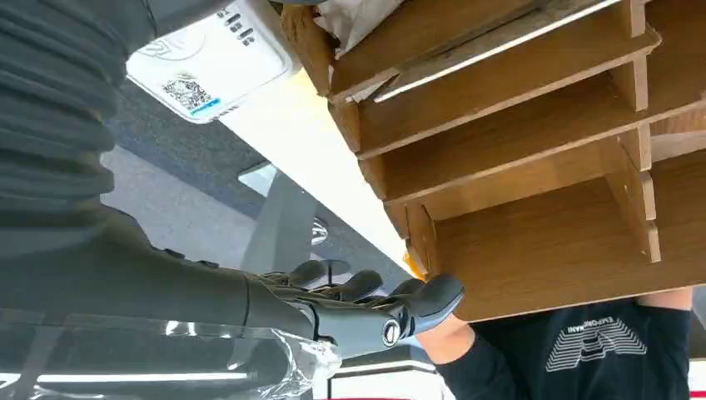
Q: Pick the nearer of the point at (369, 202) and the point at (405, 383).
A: the point at (369, 202)
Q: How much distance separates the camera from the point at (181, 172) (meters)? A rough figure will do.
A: 1.5 meters
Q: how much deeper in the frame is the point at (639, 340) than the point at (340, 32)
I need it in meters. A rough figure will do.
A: 0.6 meters
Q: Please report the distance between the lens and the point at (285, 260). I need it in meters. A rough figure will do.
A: 1.3 meters
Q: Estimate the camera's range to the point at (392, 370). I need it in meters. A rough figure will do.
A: 4.8 meters
